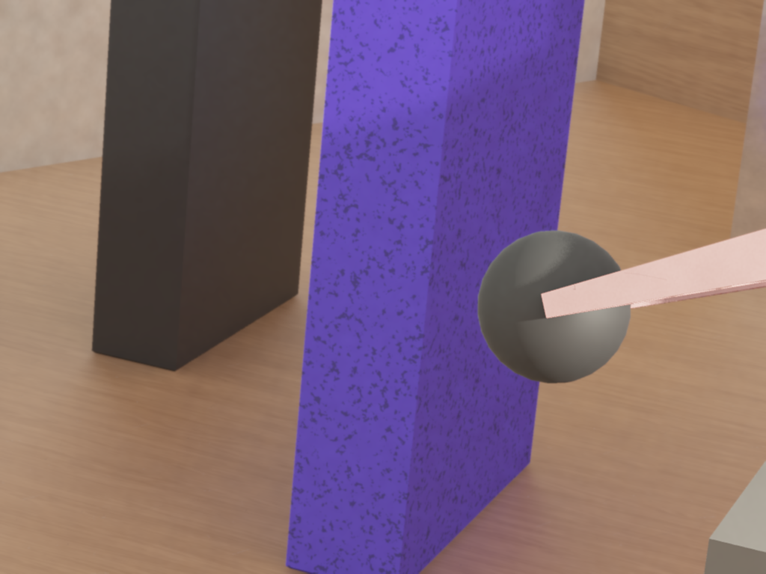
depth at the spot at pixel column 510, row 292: 0.70 m
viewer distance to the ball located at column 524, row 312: 0.70 m
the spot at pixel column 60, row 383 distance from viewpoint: 3.29 m
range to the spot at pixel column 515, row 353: 0.70 m
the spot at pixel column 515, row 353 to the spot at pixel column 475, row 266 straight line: 2.05 m
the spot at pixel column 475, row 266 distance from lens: 2.75 m
